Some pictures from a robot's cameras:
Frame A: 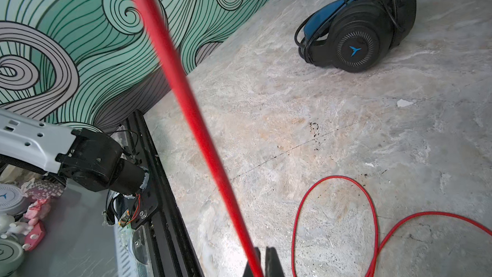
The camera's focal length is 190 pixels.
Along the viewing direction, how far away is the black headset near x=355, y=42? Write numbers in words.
Thirty centimetres.
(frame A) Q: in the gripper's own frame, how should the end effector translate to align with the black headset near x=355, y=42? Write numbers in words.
Right by fifteen centimetres and up by nine centimetres.
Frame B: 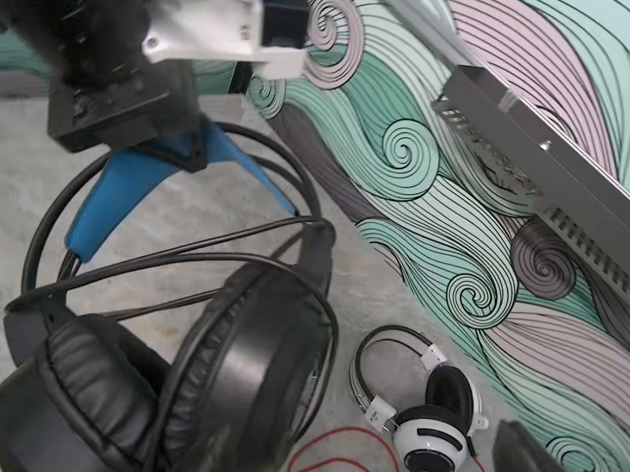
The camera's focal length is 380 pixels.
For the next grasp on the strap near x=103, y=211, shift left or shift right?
Left.
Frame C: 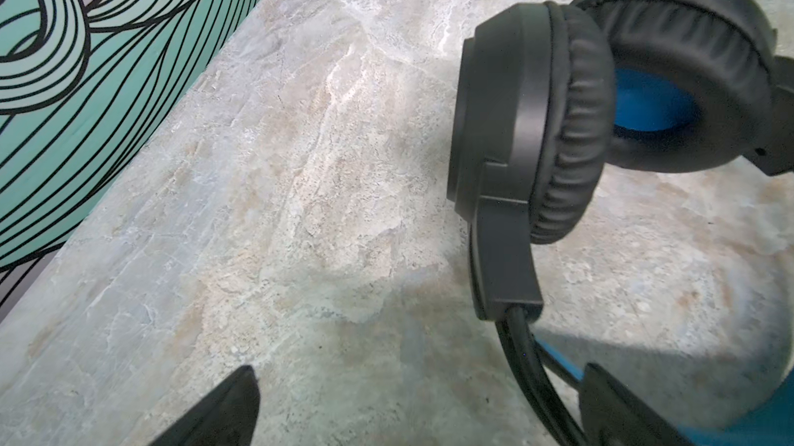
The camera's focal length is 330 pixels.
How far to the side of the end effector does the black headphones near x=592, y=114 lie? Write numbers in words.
Right by six centimetres.
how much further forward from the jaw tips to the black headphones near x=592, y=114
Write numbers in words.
Five centimetres.
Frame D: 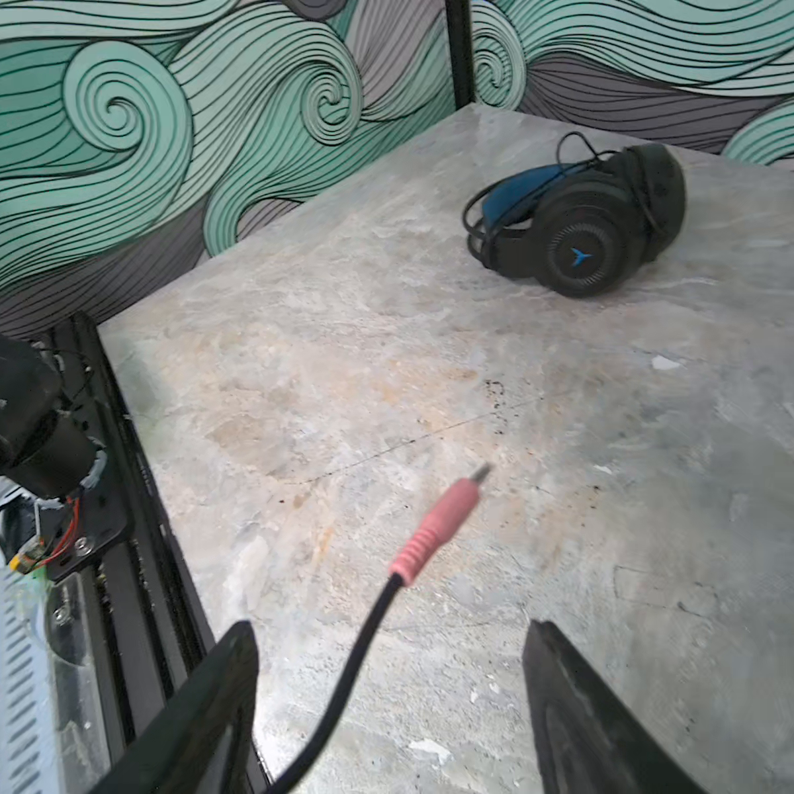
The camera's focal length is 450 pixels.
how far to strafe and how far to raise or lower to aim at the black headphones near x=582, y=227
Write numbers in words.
Right by seventeen centimetres and up by three centimetres.
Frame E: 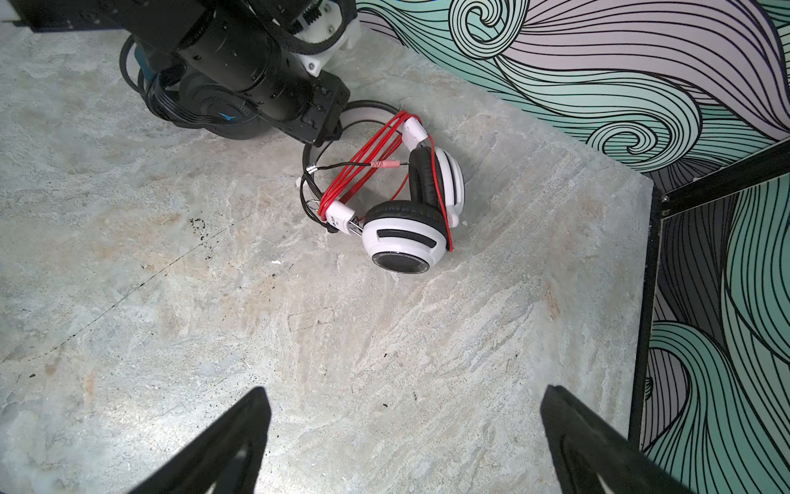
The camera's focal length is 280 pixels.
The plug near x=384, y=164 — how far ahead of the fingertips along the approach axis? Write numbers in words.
Twenty-eight centimetres.
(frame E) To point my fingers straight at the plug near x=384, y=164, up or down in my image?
Up.
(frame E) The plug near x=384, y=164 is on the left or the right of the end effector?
Left.
